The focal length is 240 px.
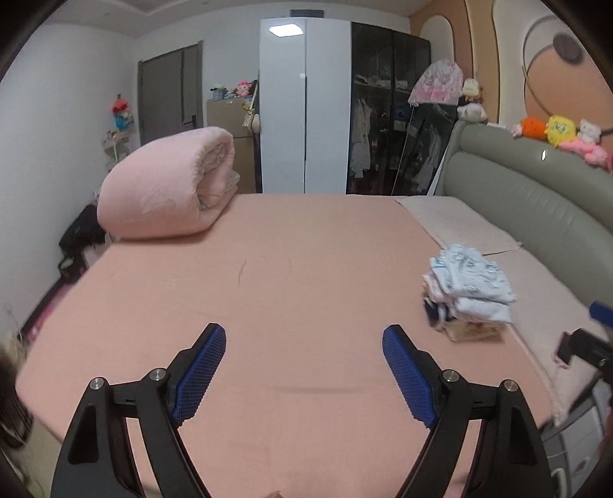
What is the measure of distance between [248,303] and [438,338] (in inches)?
18.06

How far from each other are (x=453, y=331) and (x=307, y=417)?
1.160 feet

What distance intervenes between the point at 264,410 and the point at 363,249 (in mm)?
582

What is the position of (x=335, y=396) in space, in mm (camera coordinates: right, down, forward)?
(55, 245, 361)

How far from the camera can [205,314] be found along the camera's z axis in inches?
20.31

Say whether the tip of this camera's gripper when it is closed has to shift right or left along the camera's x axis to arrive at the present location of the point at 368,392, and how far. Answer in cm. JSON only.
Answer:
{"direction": "right", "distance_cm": 11.5}

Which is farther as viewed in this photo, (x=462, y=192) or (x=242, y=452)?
(x=462, y=192)

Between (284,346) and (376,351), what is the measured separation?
7.47 inches

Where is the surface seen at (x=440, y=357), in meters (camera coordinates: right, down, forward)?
(0.289, 0.214, 0.408)

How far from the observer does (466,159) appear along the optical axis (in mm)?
951

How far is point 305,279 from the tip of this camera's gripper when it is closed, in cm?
50.4

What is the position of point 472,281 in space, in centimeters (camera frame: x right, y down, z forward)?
(36.1, 5.2, 41.2)

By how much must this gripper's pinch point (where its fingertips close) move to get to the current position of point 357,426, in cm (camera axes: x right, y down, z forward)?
(8.8, 24.5, 17.9)

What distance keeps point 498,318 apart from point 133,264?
105.9 cm

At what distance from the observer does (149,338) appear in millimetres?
438

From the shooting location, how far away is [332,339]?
0.47m

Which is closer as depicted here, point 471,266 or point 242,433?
point 242,433

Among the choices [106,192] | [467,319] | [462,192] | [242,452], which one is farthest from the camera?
[462,192]

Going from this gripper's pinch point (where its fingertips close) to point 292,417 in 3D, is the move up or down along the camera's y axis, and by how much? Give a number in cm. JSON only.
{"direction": "down", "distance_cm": 23.3}

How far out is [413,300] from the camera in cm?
56.2

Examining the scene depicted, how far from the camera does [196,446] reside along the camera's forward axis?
26.2 cm

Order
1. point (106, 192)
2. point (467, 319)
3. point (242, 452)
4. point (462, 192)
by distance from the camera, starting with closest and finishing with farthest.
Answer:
1. point (242, 452)
2. point (467, 319)
3. point (106, 192)
4. point (462, 192)

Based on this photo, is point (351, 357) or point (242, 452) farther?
point (351, 357)

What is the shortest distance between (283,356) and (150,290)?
439 mm

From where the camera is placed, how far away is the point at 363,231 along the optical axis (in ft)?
2.84

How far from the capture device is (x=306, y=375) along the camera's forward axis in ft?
1.31

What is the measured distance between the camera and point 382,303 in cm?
55.6
